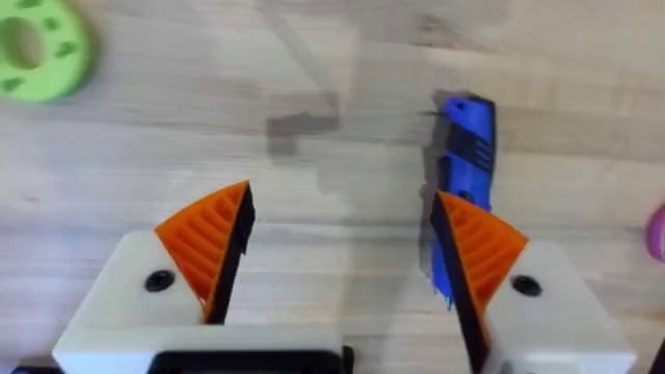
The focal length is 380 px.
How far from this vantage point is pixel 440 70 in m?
0.350

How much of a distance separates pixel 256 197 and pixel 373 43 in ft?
0.599

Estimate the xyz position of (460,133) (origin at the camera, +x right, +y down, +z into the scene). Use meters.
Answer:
(0.111, -0.043, 0.341)

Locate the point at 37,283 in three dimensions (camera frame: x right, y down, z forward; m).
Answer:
(-0.301, 0.102, 0.381)

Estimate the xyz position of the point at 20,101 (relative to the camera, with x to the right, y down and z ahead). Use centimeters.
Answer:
(-27.2, -6.9, 32.6)

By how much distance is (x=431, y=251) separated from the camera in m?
0.411

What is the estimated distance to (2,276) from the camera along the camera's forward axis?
0.376 metres

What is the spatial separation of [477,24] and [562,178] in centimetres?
18.5

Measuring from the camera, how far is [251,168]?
0.364 metres

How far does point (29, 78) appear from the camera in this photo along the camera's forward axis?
30.5cm

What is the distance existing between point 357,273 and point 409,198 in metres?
0.100

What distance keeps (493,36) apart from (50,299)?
0.506 metres

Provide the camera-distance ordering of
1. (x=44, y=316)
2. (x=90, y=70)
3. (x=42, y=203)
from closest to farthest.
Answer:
(x=90, y=70) < (x=42, y=203) < (x=44, y=316)

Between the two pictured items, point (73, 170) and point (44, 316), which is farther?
point (44, 316)

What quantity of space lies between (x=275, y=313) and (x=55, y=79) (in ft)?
0.987

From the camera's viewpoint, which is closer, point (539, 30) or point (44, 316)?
point (539, 30)

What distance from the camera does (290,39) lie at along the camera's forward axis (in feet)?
1.085

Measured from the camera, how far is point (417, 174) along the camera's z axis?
0.381 meters

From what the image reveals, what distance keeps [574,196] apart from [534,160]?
6.7 cm

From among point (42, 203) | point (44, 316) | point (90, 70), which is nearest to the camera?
point (90, 70)

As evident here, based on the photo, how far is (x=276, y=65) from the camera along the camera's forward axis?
1.104ft

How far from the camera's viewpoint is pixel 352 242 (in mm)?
399

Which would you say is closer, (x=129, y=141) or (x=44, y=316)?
(x=129, y=141)
